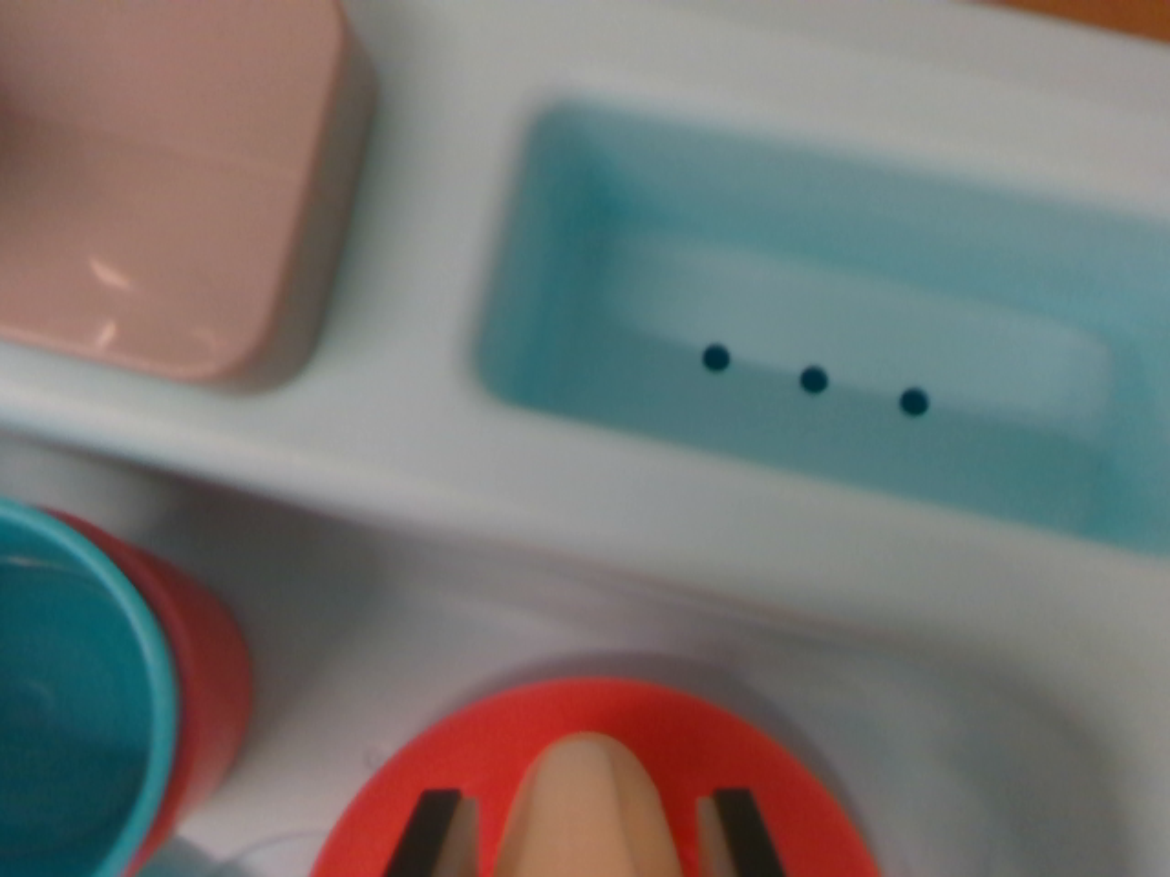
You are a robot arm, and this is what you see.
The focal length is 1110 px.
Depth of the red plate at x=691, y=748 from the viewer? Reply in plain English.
Seen from the camera, the red plate at x=691, y=748 lies at a depth of 18.5 centimetres.
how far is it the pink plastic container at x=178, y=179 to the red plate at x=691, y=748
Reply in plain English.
The distance from the pink plastic container at x=178, y=179 to the red plate at x=691, y=748 is 11.7 centimetres.
